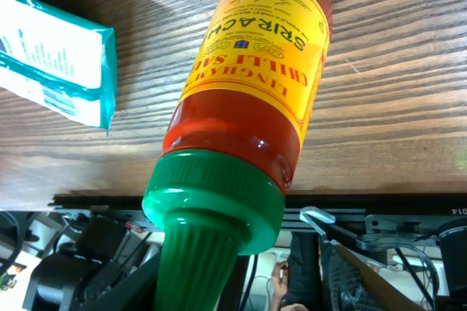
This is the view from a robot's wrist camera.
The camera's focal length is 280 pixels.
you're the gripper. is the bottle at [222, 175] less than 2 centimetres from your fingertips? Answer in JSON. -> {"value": false}
